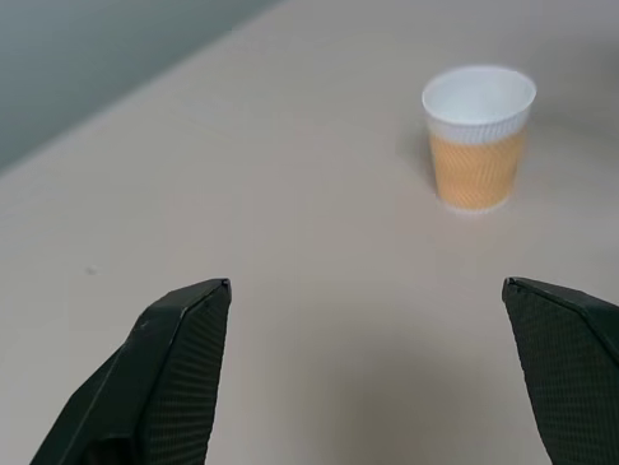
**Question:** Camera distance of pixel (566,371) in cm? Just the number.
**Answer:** 7.7

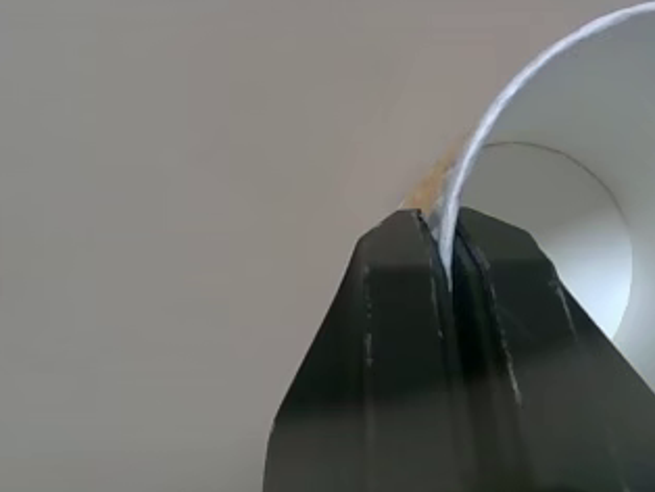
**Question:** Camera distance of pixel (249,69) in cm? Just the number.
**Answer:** 17.2

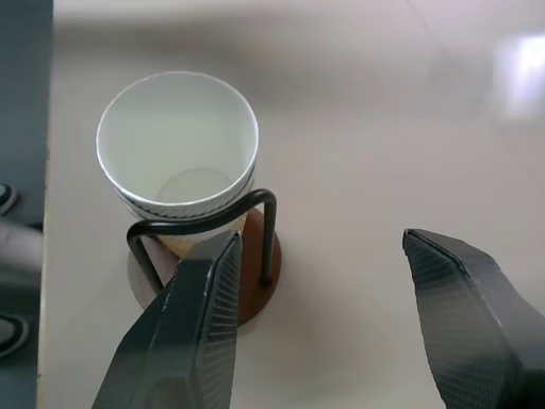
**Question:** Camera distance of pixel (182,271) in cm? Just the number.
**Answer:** 7.9

